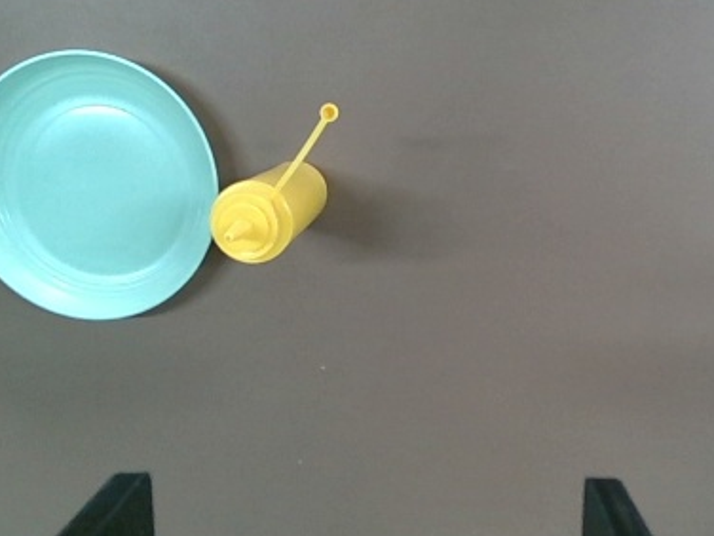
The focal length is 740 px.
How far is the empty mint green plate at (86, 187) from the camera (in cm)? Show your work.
True size ≈ 19.8 cm
Edges: (62, 314), (107, 54)
Size in the image = √((107 − 62)² + (314 − 54)²) = 264 px
Depth = focal length × true size ÷ size in the image = 740 × 19.8 ÷ 264 = 55.5 cm
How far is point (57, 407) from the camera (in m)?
0.596
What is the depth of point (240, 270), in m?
0.568
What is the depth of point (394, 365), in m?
0.575
